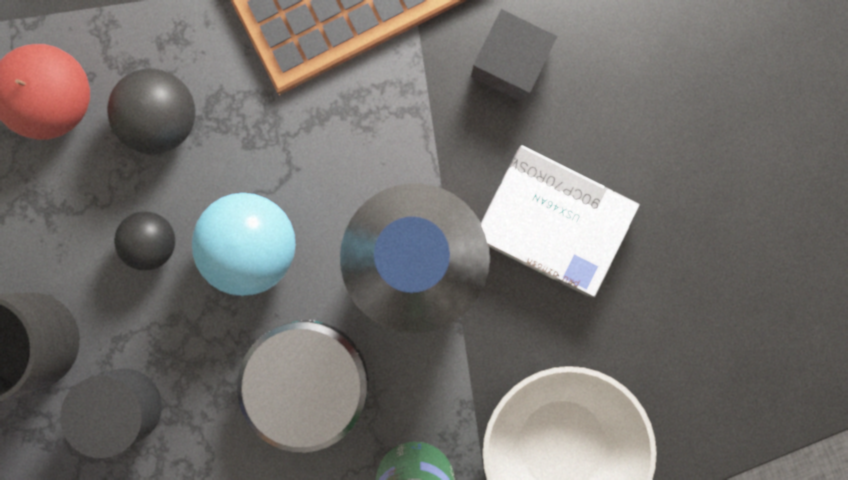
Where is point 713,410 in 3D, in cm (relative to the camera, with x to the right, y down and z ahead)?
(19.9, 11.7, 70.5)

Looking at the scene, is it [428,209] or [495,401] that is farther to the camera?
[495,401]

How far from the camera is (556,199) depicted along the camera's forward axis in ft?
2.231

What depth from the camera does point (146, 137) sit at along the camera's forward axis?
0.660m

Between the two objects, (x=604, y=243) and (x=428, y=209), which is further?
(x=604, y=243)

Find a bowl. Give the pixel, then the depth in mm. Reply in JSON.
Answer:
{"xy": [569, 430], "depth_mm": 700}

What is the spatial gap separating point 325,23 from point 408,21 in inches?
2.22

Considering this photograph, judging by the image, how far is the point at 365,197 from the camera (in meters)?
0.707

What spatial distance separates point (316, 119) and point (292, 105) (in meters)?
0.019

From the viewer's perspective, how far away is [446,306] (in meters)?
0.497

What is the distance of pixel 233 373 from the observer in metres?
0.704

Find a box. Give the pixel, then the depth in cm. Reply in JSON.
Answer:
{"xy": [557, 221], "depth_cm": 68.0}

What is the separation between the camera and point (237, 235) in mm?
640

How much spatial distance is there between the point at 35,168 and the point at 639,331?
16.98 inches

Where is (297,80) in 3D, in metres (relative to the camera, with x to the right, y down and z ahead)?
(-0.086, -0.108, 0.697)

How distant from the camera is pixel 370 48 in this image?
27.84 inches

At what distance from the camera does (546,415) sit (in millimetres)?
701

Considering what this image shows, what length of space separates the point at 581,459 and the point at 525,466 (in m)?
0.039

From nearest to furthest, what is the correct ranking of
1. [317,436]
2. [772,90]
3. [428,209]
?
[428,209] → [317,436] → [772,90]
